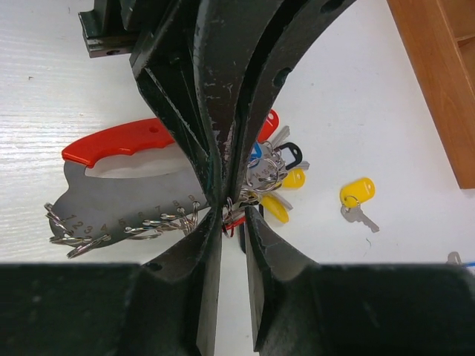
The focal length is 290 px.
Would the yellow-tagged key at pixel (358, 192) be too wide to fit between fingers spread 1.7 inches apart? No
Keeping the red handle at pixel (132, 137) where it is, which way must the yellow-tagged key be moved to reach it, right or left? left
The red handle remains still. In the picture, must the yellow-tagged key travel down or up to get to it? up
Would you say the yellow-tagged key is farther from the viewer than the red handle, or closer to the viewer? farther
